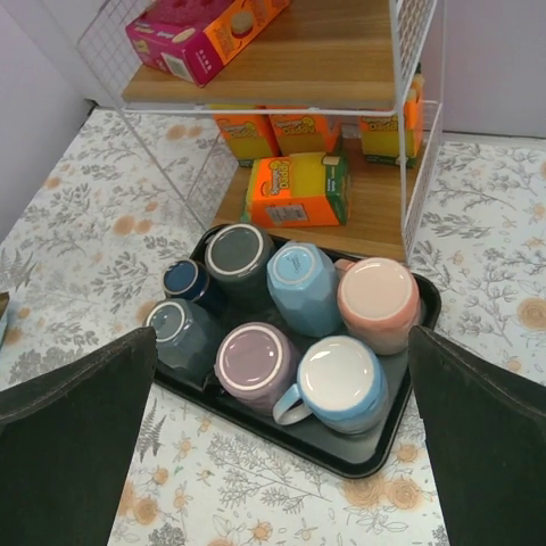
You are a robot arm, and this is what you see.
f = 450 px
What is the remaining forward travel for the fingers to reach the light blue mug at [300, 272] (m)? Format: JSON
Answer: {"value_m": 0.227}
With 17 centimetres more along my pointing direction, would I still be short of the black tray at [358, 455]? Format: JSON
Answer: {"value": false}
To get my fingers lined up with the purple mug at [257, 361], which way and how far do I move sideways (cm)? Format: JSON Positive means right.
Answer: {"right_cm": -2.7}
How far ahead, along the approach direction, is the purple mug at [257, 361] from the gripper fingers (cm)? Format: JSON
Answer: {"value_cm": 15.1}
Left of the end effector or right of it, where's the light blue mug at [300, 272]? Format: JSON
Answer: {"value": "right"}
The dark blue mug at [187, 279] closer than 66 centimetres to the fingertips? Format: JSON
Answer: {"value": true}
